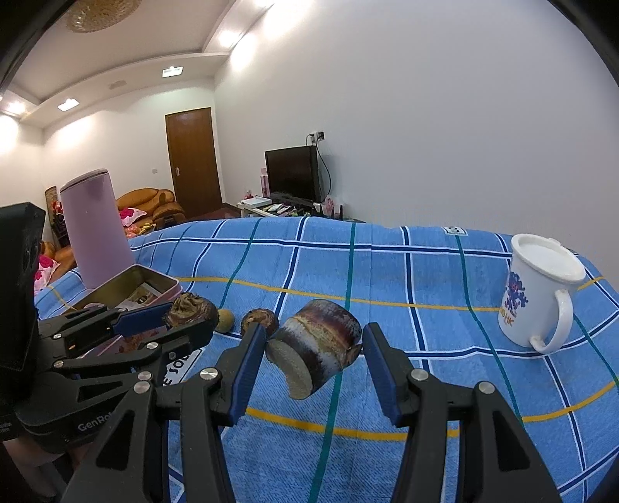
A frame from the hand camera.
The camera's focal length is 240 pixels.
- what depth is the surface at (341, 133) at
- 147.1 cm.
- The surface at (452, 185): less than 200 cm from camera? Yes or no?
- Yes.
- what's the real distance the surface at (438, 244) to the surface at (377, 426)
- 23.9 cm.
